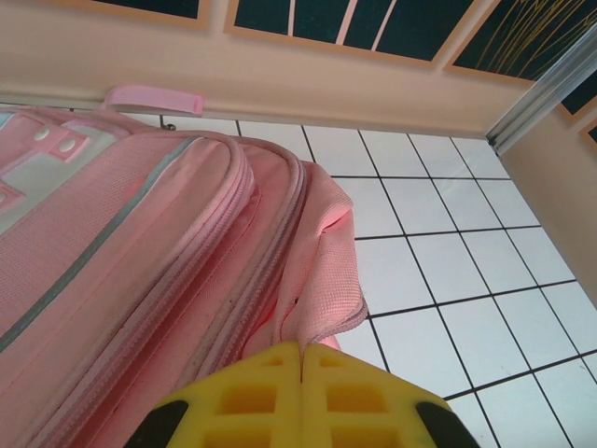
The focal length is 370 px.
**Question:** Which is farther from the spot the photo was taken from, pixel (487, 281) or pixel (572, 262)?
**Answer:** pixel (572, 262)

**Question:** Please estimate how far pixel (456, 253) lies from pixel (539, 130).
**Answer:** approximately 0.376 m

**Question:** Now determine: pixel (539, 130) or pixel (407, 177), which is farther from the camera?
**Answer:** pixel (539, 130)

